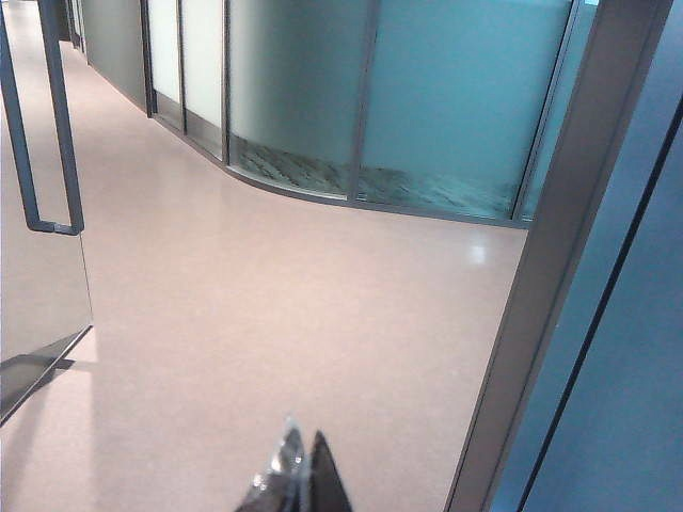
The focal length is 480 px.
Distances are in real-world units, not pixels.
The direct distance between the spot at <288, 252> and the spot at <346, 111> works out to ninety-five centimetres.
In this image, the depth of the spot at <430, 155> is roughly two hundred seventy-nine centimetres.
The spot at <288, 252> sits two hundred twenty-four centimetres from the camera.
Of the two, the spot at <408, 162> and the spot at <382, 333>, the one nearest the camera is the spot at <382, 333>.
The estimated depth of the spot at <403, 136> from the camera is two hundred seventy-five centimetres.
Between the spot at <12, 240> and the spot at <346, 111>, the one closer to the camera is the spot at <12, 240>.
